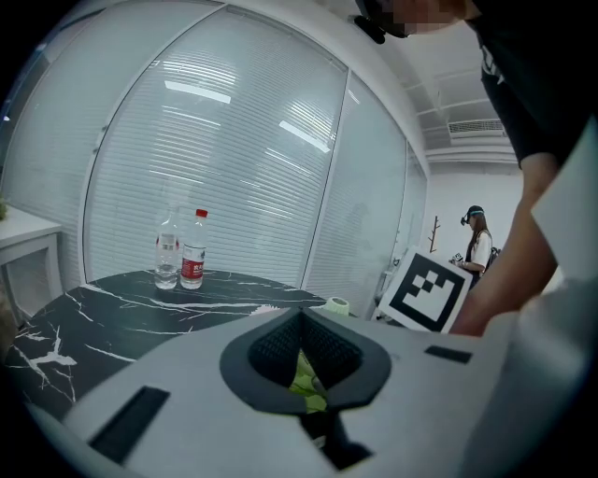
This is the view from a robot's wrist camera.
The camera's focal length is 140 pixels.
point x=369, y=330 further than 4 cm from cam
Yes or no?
Yes.

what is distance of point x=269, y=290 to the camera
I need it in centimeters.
49.7 cm.

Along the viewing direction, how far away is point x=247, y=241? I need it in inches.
24.5 in.

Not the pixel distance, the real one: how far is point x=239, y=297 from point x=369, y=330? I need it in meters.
0.421 m.

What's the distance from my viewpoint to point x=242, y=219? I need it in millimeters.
598 mm.

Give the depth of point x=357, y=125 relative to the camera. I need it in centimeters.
85.2 cm.

